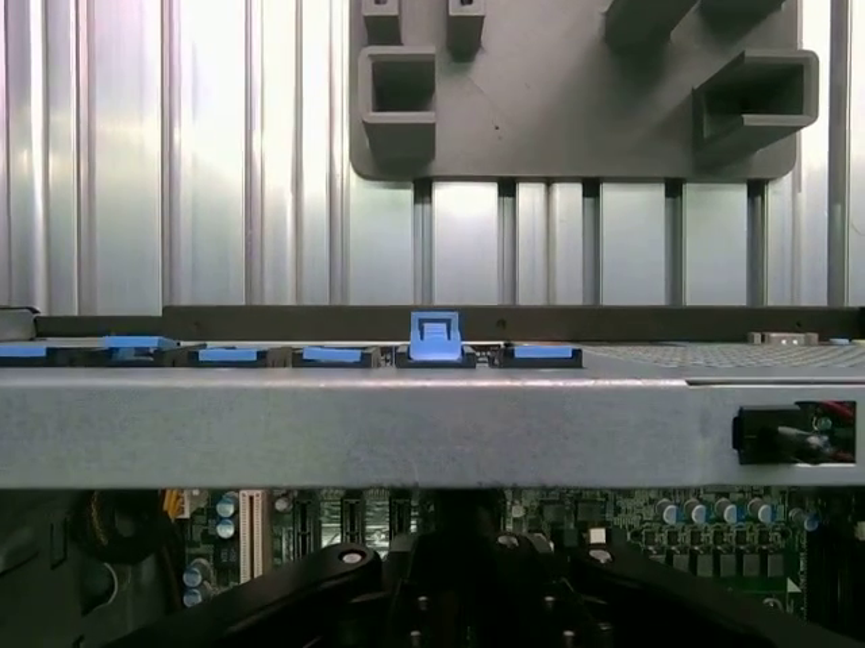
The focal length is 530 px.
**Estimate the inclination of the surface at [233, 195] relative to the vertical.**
90°

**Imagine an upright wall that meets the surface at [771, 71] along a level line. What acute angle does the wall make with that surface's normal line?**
75°

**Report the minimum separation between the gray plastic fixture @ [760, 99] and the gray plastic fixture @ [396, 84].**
11.6cm

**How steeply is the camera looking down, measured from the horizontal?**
88°

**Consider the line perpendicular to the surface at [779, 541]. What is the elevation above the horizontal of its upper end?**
89°

